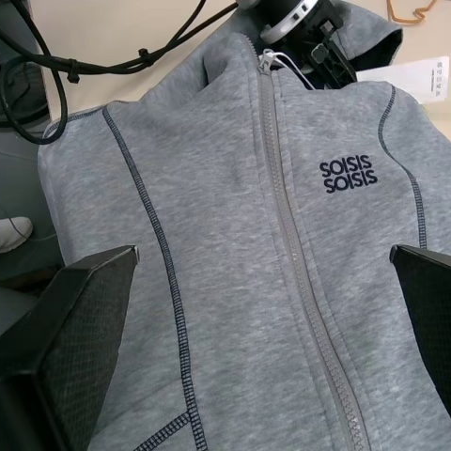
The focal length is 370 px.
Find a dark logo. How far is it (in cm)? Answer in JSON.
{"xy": [349, 175], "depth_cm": 29.0}
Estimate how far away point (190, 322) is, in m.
0.222
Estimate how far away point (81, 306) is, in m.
0.067
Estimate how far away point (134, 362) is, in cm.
21.4
